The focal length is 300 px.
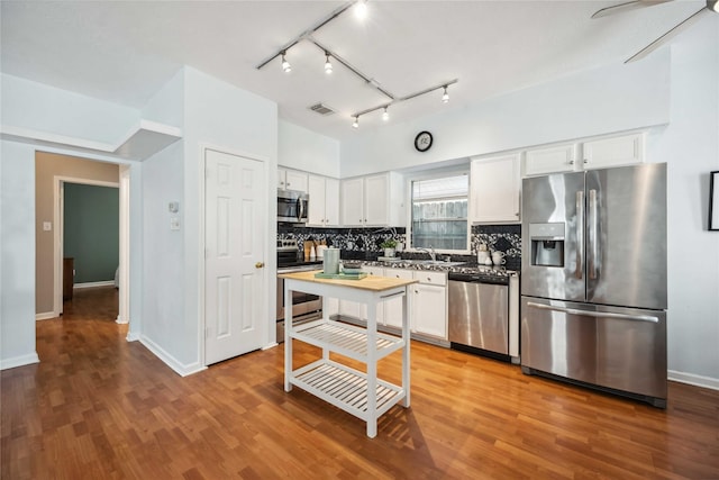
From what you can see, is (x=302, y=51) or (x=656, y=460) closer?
(x=656, y=460)

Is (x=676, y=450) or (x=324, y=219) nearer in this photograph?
(x=676, y=450)

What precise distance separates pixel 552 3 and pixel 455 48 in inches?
27.2

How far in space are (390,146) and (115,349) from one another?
4.22 meters

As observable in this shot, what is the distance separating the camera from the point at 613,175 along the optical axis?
2471 millimetres

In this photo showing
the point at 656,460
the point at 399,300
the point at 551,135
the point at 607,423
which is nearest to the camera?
the point at 656,460

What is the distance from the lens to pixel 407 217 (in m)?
4.57

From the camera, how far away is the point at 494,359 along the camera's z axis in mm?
3195

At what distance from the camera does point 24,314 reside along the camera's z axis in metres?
3.04

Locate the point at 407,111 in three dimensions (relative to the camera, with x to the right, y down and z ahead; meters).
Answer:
(0.60, -1.62, 3.81)

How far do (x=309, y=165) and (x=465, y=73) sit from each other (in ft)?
7.84

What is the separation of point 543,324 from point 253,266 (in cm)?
295

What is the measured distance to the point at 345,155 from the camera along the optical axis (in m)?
4.84

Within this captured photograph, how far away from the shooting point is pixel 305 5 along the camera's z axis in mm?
2035

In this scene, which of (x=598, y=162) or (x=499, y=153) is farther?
(x=499, y=153)

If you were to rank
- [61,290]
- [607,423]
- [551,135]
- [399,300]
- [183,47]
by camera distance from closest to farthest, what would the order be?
[607,423]
[183,47]
[551,135]
[399,300]
[61,290]

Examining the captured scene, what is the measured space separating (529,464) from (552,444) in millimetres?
290

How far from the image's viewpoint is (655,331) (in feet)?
7.64

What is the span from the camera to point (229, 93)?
313 centimetres

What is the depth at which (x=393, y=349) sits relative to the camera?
2174 millimetres

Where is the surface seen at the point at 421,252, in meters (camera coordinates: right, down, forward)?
(0.91, 0.18, 4.39)

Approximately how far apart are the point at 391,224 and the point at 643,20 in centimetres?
305

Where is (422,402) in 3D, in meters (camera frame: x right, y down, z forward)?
(0.50, 1.27, 2.35)
